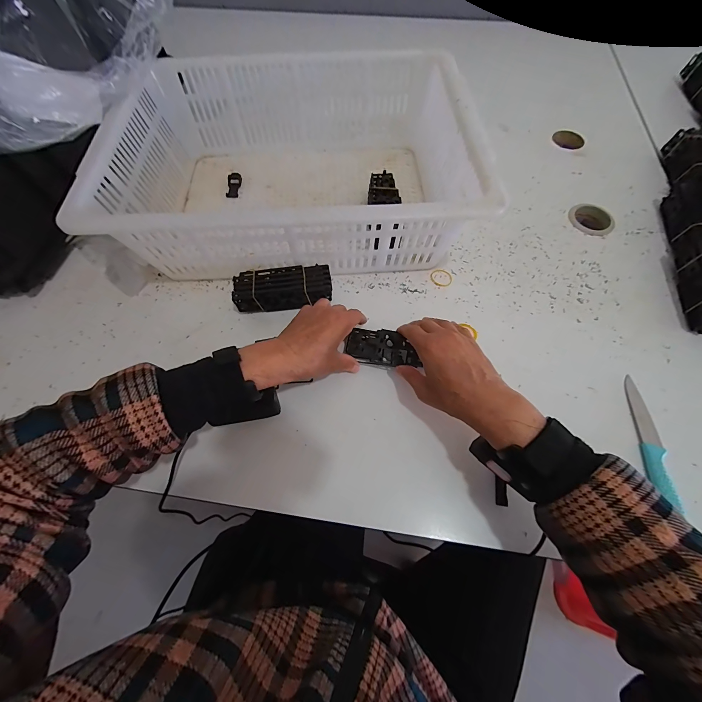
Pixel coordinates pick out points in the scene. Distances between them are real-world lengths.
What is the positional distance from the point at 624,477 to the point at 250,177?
0.643 metres

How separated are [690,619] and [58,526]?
1.323ft

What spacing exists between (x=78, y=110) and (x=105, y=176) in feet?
0.390

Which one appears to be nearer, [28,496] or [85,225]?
[28,496]

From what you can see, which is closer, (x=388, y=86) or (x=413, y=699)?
(x=413, y=699)

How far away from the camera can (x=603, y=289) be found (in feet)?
1.458

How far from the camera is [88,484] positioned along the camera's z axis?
22.6cm

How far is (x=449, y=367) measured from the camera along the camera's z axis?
0.294 meters

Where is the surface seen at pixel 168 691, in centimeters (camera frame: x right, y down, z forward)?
(-10.1, 18.9, 16.9)

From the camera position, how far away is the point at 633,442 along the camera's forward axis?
353mm

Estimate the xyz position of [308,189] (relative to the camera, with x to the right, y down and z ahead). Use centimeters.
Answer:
(-7.4, -28.1, 52.9)

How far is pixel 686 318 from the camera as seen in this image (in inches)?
16.45

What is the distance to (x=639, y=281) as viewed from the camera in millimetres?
450

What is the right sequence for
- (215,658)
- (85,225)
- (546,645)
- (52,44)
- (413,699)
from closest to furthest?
(215,658) < (413,699) < (85,225) < (52,44) < (546,645)

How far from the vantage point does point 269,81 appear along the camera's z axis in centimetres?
50.7

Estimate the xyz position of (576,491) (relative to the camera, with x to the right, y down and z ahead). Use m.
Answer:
(0.163, 0.101, 0.220)

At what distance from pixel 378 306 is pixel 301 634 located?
1.185ft

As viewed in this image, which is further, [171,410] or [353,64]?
[353,64]

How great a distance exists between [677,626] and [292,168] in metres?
0.688

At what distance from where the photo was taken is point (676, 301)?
0.433 metres

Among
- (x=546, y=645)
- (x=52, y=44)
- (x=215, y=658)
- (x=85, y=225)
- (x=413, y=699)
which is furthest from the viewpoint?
(x=546, y=645)

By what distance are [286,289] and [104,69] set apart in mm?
379

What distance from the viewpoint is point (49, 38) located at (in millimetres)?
402
